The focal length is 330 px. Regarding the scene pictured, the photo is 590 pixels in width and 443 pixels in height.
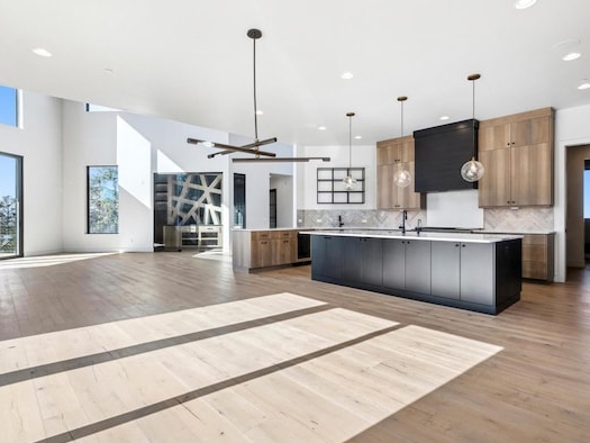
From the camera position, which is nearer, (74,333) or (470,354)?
(470,354)

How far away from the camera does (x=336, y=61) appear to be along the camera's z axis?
4.02 metres

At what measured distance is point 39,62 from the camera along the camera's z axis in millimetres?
4180

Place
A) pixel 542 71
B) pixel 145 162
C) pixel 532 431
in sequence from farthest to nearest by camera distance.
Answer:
1. pixel 145 162
2. pixel 542 71
3. pixel 532 431

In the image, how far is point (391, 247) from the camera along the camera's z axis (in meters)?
4.59

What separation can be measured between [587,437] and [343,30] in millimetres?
3641

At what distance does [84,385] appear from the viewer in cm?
222

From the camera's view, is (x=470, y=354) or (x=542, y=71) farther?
(x=542, y=71)

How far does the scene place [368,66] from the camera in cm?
416

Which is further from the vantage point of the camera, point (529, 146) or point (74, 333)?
point (529, 146)

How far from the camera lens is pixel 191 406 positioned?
193 cm

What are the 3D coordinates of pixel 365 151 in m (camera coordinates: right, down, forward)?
(1.88, -1.85, 8.50)

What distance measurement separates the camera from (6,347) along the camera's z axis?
289cm

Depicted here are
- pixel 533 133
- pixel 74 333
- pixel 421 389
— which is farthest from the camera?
pixel 533 133

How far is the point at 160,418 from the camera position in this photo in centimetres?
182

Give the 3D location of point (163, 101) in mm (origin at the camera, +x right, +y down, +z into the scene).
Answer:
(-2187, -2007, 5539)

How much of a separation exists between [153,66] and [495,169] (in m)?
6.01

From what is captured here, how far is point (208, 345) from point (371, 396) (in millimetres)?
1497

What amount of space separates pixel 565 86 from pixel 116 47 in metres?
6.01

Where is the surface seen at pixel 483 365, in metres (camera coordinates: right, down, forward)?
(1.40, 1.07, 2.36)

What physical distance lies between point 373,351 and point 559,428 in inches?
49.1

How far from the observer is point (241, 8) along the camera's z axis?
9.95 ft

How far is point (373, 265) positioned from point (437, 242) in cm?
104
